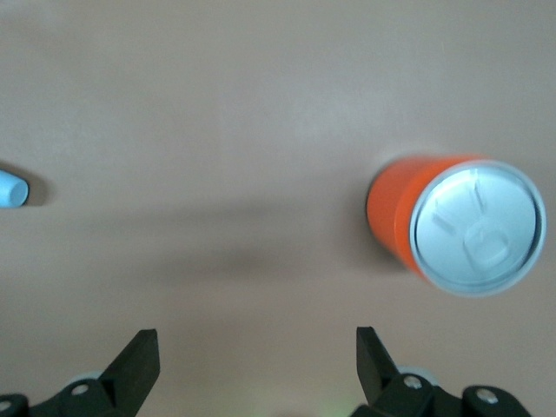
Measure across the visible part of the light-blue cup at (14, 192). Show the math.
Physical size ≈ 5.5 cm
Edges: (14, 175), (14, 207)
Apparent size = 207 - 175 = 32 px
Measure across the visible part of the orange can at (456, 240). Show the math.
Physical size ≈ 17.5 cm
Edges: (456, 155), (456, 293)
Apparent size = 293 - 155 = 138 px
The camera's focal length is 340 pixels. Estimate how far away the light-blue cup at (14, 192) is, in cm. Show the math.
Depth = focal length × physical size / apparent size = 340 × 5.5 / 32 = 58.4 cm
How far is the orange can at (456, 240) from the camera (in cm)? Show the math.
Depth = focal length × physical size / apparent size = 340 × 17.5 / 138 = 43.1 cm
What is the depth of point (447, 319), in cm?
65.2
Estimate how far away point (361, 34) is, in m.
0.567
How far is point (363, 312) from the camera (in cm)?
65.5
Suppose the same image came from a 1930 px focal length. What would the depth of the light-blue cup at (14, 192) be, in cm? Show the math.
Depth = focal length × physical size / apparent size = 1930 × 5.5 / 32 = 331.7 cm
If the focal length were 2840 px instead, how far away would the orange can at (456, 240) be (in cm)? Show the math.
Depth = focal length × physical size / apparent size = 2840 × 17.5 / 138 = 360.1 cm
